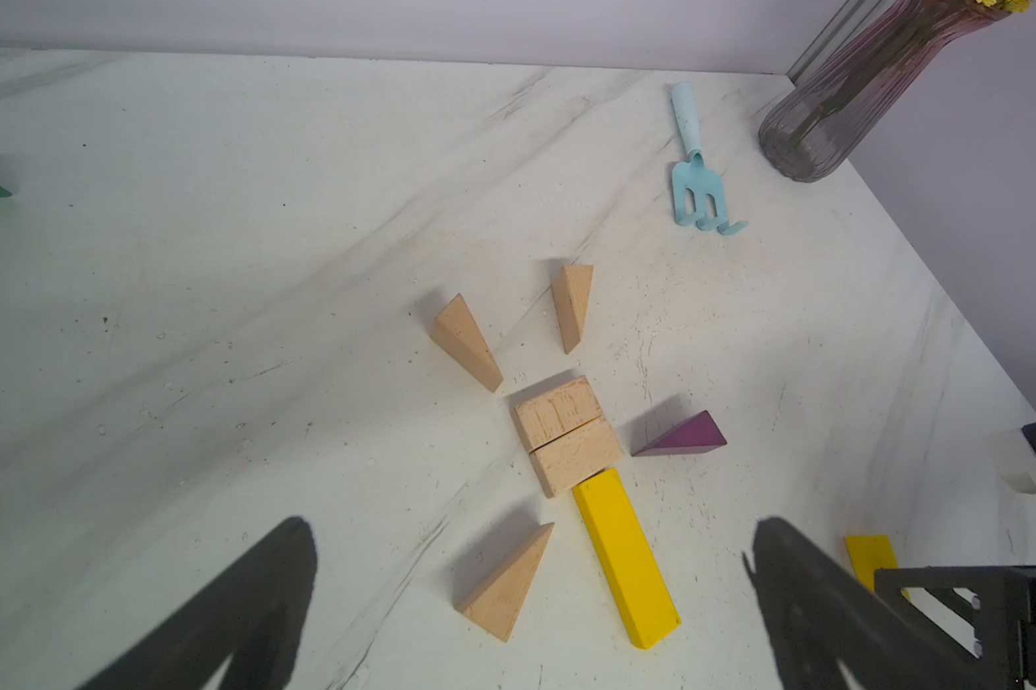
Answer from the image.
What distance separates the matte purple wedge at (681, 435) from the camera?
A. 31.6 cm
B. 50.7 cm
A

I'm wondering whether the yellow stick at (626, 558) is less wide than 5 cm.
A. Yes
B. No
A

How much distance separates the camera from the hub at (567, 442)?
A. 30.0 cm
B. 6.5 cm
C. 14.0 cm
A

